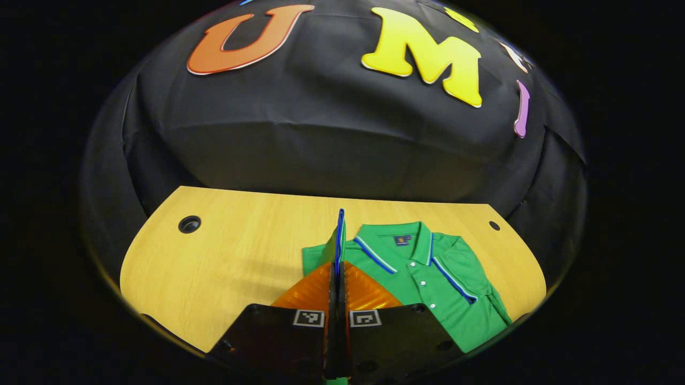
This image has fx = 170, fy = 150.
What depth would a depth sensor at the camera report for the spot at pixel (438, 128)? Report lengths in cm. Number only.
34.1
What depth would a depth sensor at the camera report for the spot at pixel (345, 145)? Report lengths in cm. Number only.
35.2
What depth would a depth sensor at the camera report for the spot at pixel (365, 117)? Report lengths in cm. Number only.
31.7
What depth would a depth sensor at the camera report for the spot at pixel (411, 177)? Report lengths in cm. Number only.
42.8
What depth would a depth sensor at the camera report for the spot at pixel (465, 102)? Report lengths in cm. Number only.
29.3
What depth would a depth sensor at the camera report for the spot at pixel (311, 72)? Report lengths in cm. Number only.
24.2
